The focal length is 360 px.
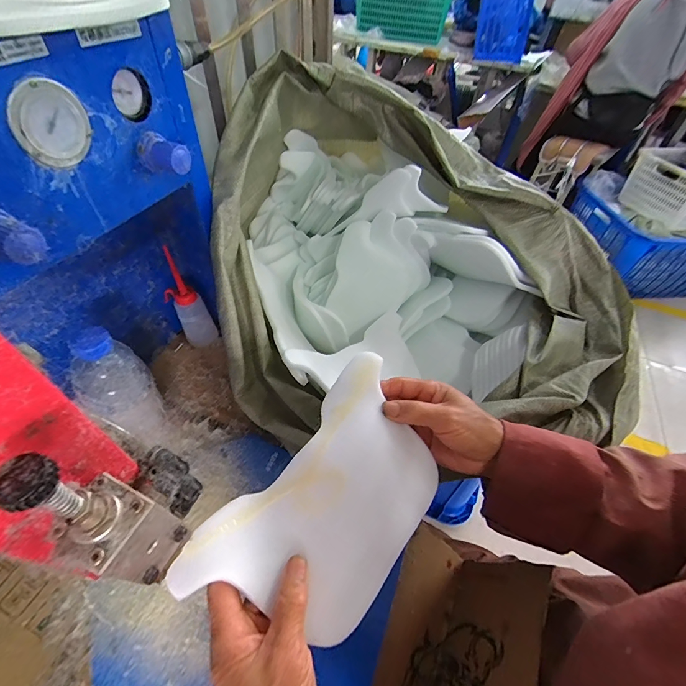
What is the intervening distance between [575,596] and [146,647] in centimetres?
48.9

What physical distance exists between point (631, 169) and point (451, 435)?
2114 mm

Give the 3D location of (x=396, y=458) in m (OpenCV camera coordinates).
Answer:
(0.048, 0.105, 0.327)

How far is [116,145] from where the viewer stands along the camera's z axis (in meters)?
0.33

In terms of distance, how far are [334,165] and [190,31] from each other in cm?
30.7

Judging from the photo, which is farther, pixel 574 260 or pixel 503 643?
pixel 574 260

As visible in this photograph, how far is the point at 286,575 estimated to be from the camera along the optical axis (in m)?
0.27

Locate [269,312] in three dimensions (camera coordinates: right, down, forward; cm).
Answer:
(-10.8, -4.4, 52.7)

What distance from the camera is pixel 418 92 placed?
2.12 meters

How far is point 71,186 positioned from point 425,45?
7.564 feet

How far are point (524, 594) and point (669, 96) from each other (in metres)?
2.12

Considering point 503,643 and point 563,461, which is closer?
point 563,461

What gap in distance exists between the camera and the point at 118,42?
0.982 ft

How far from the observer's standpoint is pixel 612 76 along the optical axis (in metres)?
1.51

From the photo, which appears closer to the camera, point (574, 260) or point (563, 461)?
point (563, 461)

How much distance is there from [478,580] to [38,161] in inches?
24.77

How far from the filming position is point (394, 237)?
0.62 meters

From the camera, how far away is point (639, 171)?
1674 millimetres

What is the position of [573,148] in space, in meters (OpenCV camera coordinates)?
(1.110, -0.933, 1.725)

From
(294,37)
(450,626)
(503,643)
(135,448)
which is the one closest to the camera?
(135,448)

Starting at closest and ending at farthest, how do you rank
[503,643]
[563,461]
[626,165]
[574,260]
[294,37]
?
[563,461]
[503,643]
[574,260]
[294,37]
[626,165]

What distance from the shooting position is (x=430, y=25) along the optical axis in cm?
192.3

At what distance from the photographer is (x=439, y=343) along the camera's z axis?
0.62 meters
